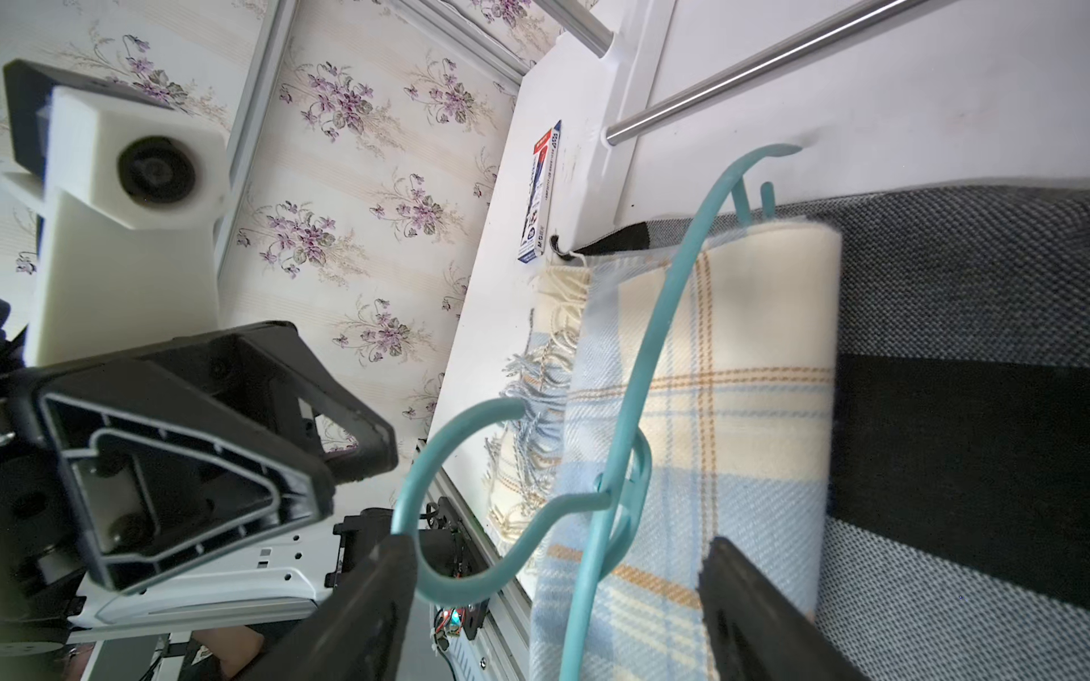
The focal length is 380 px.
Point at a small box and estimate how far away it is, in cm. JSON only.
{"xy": [531, 247], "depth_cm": 50.8}
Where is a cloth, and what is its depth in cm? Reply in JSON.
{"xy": [724, 450], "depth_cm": 19.9}
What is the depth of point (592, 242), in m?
0.360
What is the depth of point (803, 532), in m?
0.171
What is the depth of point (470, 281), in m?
0.731
